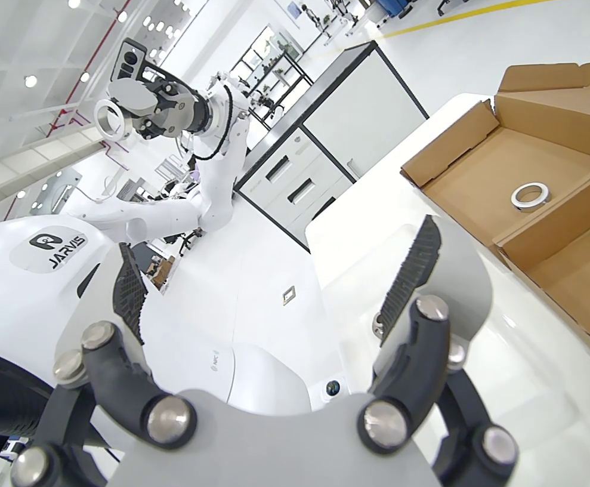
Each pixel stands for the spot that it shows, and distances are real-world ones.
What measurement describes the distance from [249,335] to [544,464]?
2.116 m

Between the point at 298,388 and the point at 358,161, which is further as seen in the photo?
the point at 358,161

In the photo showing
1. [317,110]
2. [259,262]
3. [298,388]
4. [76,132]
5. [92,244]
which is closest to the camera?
[92,244]

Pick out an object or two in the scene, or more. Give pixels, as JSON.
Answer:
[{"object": "small ring", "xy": [530, 197]}]

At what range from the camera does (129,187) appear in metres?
5.397

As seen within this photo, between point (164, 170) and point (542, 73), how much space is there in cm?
573.2

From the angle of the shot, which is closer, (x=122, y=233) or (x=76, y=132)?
(x=122, y=233)

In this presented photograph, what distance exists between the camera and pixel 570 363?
0.301 meters

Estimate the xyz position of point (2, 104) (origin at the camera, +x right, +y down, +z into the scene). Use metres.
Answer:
(-4.545, -2.145, 3.854)

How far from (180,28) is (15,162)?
3783 mm

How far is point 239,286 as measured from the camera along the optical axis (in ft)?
9.558

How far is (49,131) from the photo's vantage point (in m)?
5.130

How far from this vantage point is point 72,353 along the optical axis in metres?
0.077

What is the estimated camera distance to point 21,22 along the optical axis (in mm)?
3232

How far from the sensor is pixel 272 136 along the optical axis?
1.144 metres

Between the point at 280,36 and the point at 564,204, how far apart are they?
19.447 ft

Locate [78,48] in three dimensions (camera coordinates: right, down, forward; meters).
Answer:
(-3.724, -3.323, 4.358)

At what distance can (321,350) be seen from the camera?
153.1 centimetres
